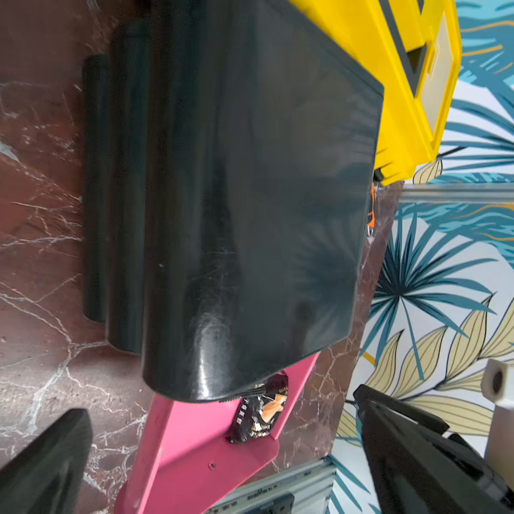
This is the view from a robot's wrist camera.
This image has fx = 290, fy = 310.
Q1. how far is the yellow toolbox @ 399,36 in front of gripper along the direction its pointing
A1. 23.7 centimeters.

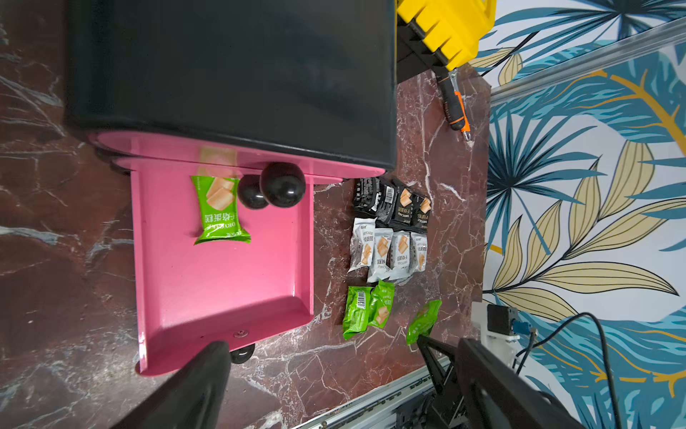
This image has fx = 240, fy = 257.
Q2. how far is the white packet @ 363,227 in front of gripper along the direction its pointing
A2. 26.6 centimeters.

